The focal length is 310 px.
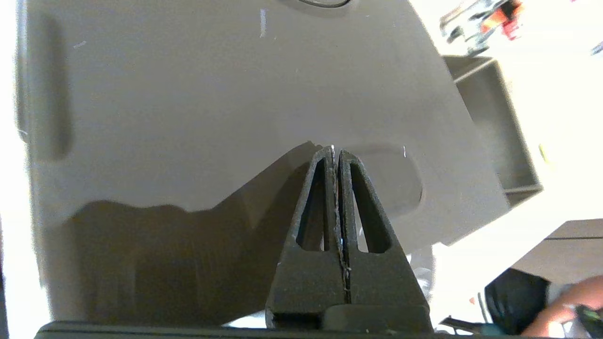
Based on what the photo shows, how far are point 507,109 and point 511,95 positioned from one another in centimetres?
10.0

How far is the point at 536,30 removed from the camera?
0.86 meters

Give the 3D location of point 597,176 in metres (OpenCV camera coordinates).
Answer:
(0.819, 0.003, 0.834)

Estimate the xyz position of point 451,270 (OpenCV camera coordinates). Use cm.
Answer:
(28.3, 18.0, 57.2)

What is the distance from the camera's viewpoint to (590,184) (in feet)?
2.78

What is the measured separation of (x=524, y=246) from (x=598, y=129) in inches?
16.58

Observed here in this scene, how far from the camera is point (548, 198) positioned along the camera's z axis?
0.81m

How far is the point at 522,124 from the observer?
2.996ft

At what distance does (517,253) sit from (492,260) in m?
0.09

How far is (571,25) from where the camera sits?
803 mm

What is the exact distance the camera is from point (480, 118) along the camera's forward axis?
919 mm

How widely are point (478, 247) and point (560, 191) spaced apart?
434 millimetres

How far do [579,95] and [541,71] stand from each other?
11.7cm

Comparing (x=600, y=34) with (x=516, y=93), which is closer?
(x=600, y=34)

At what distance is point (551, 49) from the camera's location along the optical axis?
2.777 ft

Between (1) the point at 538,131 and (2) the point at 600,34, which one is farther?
(1) the point at 538,131

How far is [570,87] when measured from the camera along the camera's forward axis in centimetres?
83.1

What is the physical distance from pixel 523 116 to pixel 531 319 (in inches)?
23.78

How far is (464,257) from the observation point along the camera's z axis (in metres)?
0.61

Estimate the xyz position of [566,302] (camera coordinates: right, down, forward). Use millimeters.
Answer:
(753, 361, 855)
